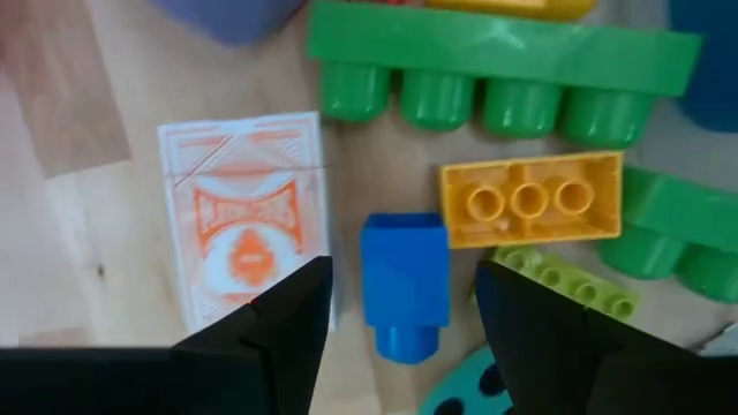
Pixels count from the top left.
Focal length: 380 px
If the long green brick @ x=502, y=69 rolls and bumps the white card pack, does the white card pack get pushed left or right as the camera sees it? -> left
To bring the long green brick @ x=502, y=69 into the middle of the view after focusing on the white card pack, should I tell the operator to pan left or right? -> right
If a robot sorting these two by position mixed up its rule and ordered them right-to-left instead of left-to-right, which comes first, the orange brick @ x=531, y=200 or the small blue brick @ x=406, y=284? -> the orange brick
Suppose the orange brick @ x=531, y=200 and a cup placed at the exact middle of the image trade positions. Which way does the cup travel, right or left? -> right
